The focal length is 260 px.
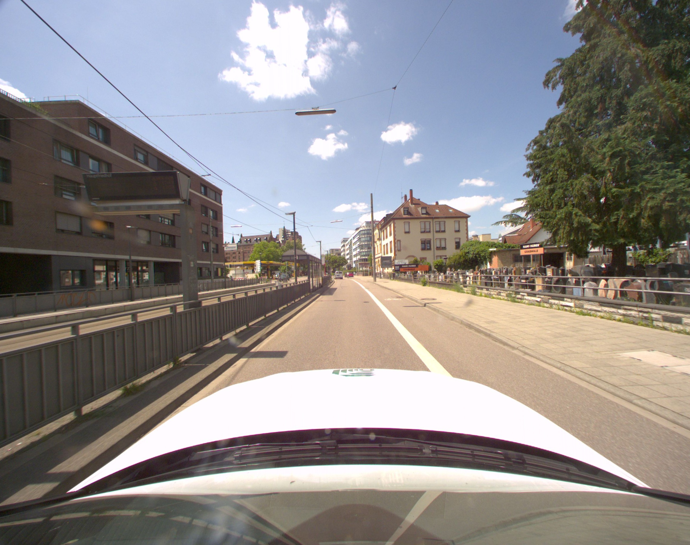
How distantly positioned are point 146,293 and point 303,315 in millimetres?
14858

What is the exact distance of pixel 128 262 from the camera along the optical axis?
29.9 metres

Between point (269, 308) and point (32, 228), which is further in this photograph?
point (32, 228)

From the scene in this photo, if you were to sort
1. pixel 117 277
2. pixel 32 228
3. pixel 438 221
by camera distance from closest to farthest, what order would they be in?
pixel 32 228, pixel 117 277, pixel 438 221

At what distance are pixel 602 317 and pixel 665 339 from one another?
6.43ft

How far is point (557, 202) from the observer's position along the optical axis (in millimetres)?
10607

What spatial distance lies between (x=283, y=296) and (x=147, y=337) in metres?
7.00

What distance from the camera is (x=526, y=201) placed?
44.3 ft

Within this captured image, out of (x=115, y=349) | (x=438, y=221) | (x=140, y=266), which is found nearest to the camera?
(x=115, y=349)

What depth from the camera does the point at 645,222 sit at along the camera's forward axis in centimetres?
857

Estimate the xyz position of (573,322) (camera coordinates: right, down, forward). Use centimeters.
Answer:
(535, 121, 617)

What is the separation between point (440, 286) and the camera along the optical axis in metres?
18.3

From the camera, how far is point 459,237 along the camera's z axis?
165 feet

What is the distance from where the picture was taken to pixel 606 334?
5229 mm

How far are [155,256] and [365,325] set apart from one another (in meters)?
33.9

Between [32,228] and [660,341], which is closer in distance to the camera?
[660,341]

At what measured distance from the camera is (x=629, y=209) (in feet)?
29.1

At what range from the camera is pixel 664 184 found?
27.1ft

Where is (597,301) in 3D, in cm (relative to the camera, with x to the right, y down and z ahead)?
(635, 77, 662)

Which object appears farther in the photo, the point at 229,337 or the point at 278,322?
the point at 278,322

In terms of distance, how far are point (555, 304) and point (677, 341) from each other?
366cm

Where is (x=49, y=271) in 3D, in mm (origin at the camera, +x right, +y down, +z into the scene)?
(-23820, 23, 20443)

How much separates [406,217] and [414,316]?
43.0m
